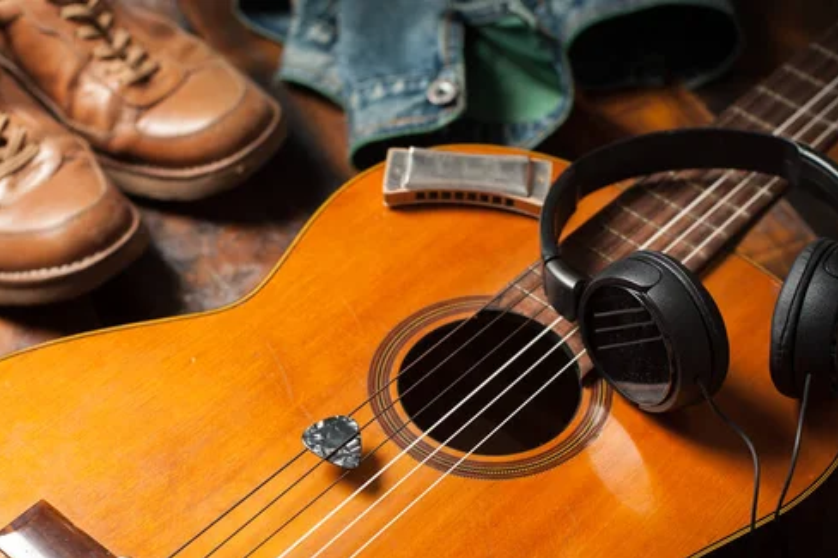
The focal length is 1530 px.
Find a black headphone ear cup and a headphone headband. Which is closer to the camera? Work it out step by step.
Black headphone ear cup: pixel (655, 332), depth: about 72.1 cm
Headphone headband: pixel (692, 157), depth: about 84.5 cm
Depths: 72.1 < 84.5
Closer to the camera: black headphone ear cup
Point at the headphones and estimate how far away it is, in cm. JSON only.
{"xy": [675, 304], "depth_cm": 70.3}
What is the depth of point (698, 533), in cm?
75.3
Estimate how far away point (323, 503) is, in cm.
75.0
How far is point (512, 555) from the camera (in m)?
0.742
